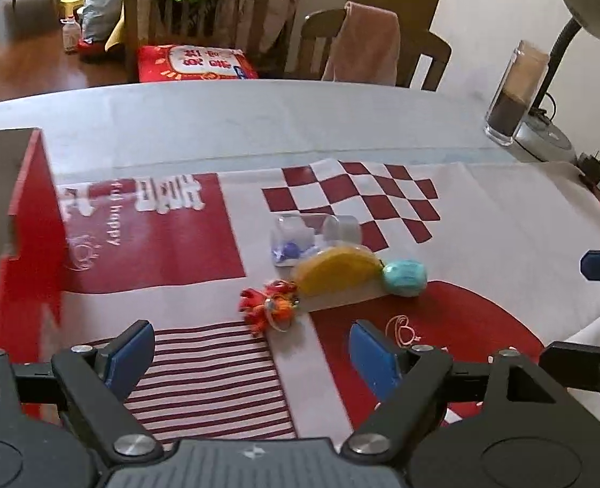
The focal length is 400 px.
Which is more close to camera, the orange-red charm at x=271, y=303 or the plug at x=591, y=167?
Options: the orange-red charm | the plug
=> the orange-red charm
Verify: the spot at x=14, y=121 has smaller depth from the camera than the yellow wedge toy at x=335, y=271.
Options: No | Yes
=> No
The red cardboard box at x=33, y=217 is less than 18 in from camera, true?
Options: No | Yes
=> Yes
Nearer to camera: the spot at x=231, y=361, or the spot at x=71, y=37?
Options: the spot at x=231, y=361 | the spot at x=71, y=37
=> the spot at x=231, y=361
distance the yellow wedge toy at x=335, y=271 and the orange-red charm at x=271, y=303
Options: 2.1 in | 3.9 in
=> 2.1 in
